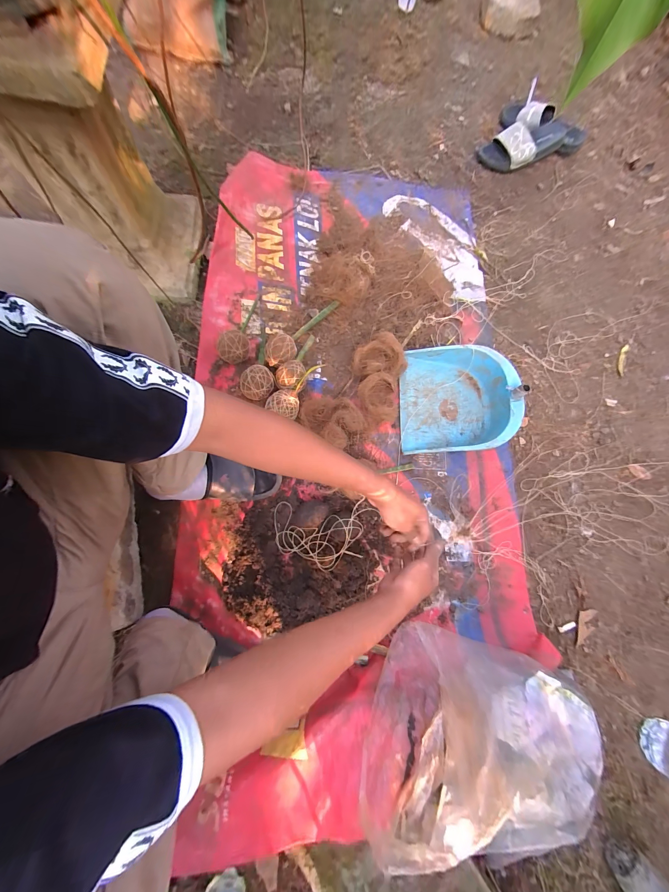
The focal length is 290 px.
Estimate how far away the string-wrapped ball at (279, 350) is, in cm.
66.1
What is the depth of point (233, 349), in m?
0.626
